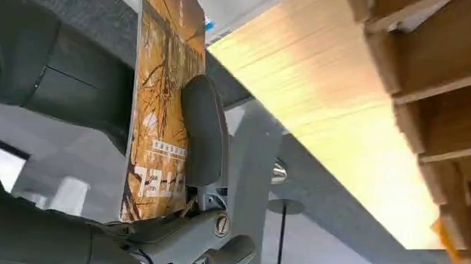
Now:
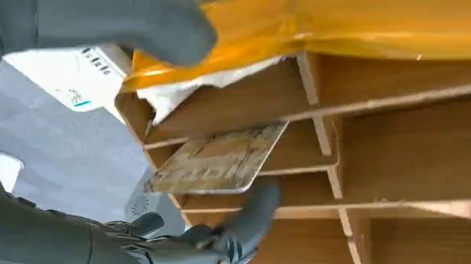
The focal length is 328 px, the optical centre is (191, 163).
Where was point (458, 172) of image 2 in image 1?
out of view
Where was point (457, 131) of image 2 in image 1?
out of view
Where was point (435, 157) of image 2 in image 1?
out of view
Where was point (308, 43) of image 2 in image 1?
out of view
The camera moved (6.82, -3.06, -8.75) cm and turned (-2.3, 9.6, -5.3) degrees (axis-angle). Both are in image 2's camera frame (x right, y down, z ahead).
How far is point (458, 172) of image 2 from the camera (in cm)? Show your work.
Match in image 1: out of view, so can't triangulate
Depth by eye ≈ 13.4 cm
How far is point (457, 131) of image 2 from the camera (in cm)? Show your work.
Match in image 1: out of view, so can't triangulate
Depth by eye ≈ 14.2 cm
